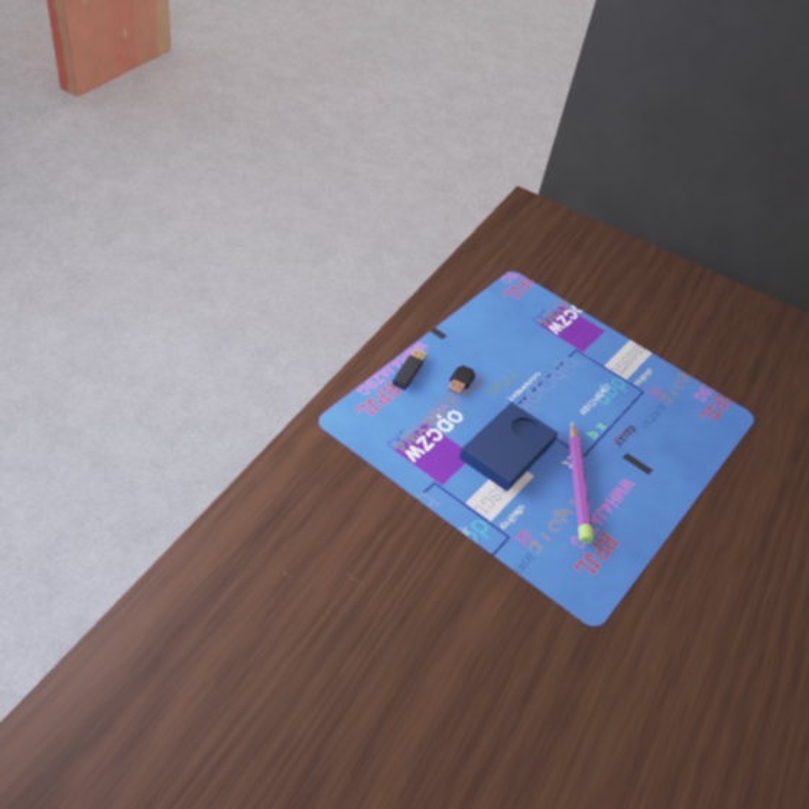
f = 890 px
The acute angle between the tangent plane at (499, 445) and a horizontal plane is 0°.
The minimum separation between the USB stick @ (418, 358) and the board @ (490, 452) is 0.079 m.
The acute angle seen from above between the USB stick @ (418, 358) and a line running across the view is 65°.
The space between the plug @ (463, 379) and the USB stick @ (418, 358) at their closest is 0.028 m.
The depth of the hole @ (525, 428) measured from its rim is 0.003 m.
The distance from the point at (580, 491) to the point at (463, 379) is 0.148 m.
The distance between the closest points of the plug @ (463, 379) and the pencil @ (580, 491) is 0.095 m.
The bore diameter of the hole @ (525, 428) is 0.025 m.
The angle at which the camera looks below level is 47°.
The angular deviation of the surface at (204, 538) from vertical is 90°.
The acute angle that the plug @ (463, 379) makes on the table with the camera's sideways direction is 64°.
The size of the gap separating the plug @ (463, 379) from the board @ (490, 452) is 0.041 m.
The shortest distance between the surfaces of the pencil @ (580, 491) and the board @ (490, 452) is 0.011 m.
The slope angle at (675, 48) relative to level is 90°.
